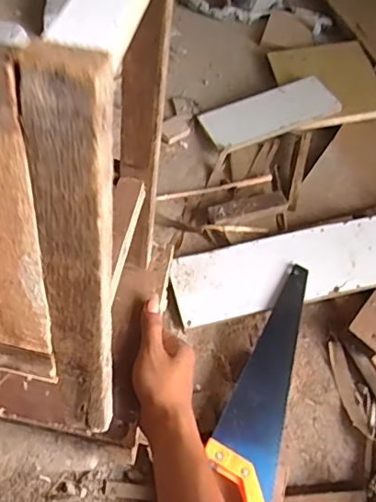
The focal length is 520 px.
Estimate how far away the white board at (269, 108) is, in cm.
101.5
